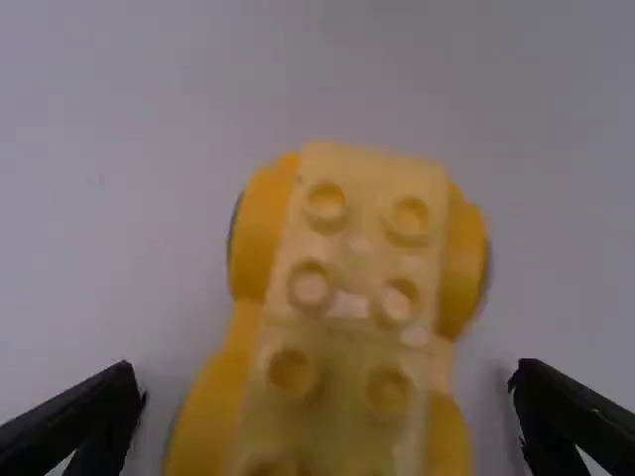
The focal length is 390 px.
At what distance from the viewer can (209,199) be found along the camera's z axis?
12.2cm

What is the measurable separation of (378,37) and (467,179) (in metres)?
0.07

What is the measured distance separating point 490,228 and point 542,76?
0.07 m

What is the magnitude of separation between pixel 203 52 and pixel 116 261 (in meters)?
0.08

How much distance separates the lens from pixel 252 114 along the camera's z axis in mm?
134

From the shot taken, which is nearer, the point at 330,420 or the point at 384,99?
the point at 330,420

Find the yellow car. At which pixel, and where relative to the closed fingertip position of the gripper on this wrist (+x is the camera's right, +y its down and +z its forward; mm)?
[348,254], offset (4, -32, -18)

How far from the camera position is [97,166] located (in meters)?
0.12

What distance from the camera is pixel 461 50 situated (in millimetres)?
147

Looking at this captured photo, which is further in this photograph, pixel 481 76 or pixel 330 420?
pixel 481 76

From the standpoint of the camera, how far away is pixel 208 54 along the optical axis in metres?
0.14

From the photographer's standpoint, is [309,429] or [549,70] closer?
[309,429]

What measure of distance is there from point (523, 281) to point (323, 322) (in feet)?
0.25

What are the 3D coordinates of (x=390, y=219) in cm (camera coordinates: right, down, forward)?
(1.3, -0.4, 7.9)

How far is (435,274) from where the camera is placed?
0.08 m

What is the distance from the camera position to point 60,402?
7.1 centimetres

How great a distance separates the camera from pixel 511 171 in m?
0.13

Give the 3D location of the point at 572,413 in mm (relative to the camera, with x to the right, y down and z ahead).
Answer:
(47, 33, 73)
